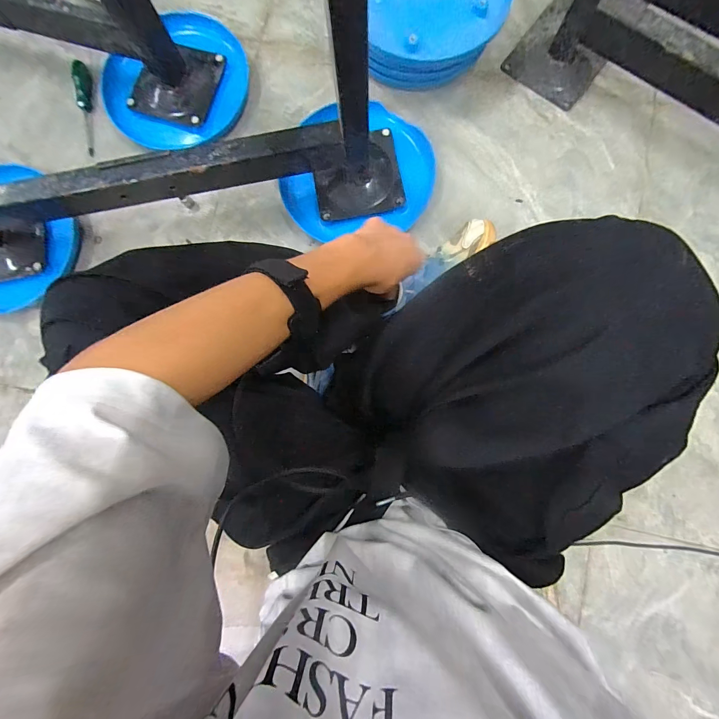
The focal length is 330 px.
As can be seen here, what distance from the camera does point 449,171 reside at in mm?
643

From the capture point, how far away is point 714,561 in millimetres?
555

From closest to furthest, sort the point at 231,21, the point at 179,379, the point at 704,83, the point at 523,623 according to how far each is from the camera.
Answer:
the point at 179,379, the point at 523,623, the point at 704,83, the point at 231,21

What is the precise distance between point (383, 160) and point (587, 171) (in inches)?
15.38

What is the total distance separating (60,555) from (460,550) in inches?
12.00

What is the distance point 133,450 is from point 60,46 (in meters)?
1.035

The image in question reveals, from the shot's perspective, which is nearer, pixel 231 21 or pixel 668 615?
pixel 668 615

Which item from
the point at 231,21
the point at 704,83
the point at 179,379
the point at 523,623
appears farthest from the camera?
the point at 231,21

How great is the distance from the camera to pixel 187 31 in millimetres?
619

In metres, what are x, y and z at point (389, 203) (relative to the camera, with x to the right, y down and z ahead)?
(0.058, -0.295, 0.623)

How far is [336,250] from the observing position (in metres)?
0.283

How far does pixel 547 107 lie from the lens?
64.5cm

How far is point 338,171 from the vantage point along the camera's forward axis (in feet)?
1.879

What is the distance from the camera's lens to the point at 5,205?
0.610 metres

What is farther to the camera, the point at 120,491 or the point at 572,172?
the point at 572,172

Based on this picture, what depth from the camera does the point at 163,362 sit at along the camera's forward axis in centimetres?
17.8

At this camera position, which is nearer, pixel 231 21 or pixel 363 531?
pixel 363 531

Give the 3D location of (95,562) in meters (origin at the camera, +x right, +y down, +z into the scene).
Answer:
(-0.101, 0.078, 0.126)

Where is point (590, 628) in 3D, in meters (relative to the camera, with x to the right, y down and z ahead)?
(0.390, 0.455, 0.556)

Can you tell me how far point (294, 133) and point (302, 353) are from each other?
14.26 inches

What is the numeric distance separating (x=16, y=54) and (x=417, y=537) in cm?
119.0

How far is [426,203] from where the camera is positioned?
2.052 feet

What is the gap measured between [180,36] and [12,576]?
86.4 centimetres
